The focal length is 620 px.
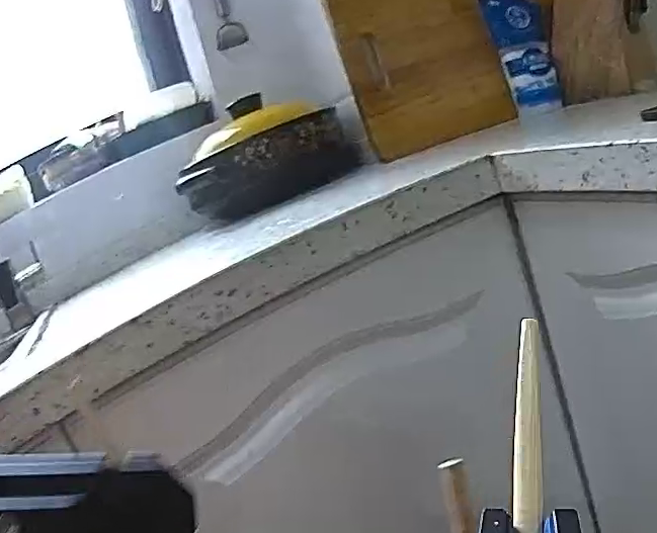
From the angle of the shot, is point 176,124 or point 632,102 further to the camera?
point 176,124

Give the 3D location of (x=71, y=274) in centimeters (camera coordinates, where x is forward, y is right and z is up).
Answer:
(97.4, -43.0, 0.2)

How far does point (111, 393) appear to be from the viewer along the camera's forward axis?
479mm

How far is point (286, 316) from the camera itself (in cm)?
53.4

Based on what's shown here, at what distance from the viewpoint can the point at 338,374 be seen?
560 mm

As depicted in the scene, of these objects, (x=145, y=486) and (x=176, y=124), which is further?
(x=176, y=124)

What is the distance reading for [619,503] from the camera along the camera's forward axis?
2.091 ft

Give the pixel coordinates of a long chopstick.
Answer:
(526, 444)

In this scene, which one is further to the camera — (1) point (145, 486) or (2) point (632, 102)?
(2) point (632, 102)

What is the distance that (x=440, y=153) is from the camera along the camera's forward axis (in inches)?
29.34

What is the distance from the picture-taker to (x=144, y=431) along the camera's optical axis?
49.4 cm

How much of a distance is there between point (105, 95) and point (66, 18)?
0.628 ft

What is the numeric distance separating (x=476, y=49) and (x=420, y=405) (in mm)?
551

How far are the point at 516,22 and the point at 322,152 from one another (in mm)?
342

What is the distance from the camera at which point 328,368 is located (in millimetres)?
556

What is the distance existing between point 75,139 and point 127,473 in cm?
105.0

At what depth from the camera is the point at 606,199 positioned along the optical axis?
481mm

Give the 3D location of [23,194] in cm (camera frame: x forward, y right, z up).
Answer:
(97.8, -53.0, 13.8)
